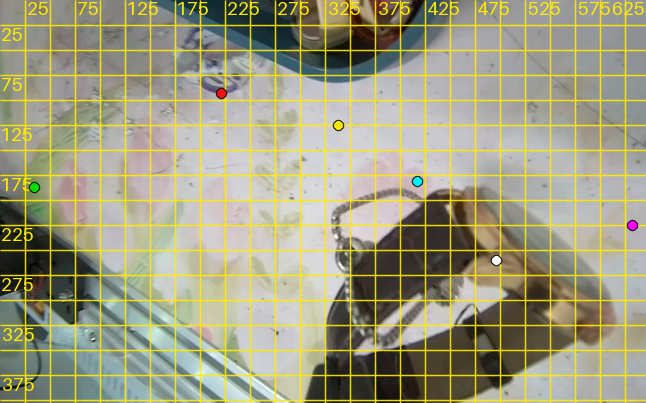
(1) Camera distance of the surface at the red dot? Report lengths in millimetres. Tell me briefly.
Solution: The surface at the red dot sits about 274 mm away.
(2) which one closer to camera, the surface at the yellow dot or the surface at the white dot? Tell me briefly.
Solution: The surface at the white dot is in front.
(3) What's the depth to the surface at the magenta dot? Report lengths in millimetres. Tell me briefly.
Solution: The surface at the magenta dot sits about 177 mm away.
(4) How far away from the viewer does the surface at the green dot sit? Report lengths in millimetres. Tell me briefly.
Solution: About 439 mm.
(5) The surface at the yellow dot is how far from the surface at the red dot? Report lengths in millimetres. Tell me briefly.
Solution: Approximately 95 mm.
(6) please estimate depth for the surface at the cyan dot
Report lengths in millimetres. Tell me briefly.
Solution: Around 224 mm.
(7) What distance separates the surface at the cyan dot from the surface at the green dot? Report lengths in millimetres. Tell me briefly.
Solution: Roughly 444 mm.
